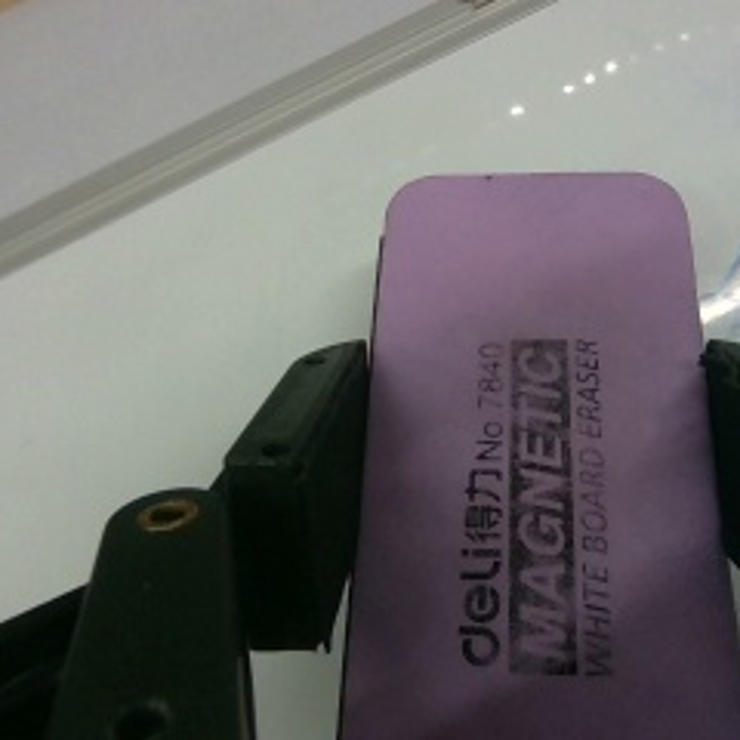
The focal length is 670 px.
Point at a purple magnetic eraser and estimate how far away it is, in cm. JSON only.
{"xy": [541, 608], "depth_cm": 7.8}
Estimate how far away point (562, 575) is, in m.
0.080
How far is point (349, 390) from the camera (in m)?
0.085
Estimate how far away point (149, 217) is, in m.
0.170
